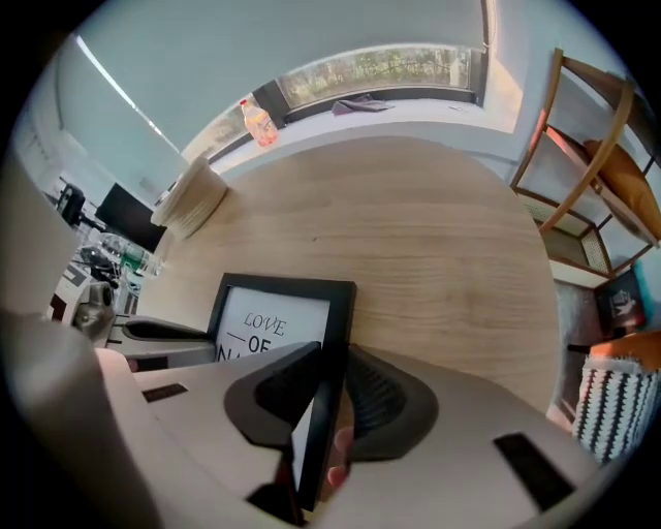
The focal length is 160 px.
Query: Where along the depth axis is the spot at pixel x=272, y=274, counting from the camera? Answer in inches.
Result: 6.4 inches
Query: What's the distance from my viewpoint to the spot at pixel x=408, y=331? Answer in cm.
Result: 10.0 centimeters
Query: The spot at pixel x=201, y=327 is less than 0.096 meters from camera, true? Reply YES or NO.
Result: NO
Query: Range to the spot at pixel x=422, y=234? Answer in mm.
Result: 126 millimeters
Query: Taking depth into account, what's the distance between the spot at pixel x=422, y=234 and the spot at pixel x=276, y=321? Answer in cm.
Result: 15.4 centimeters
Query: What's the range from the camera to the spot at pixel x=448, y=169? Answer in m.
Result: 0.146 meters
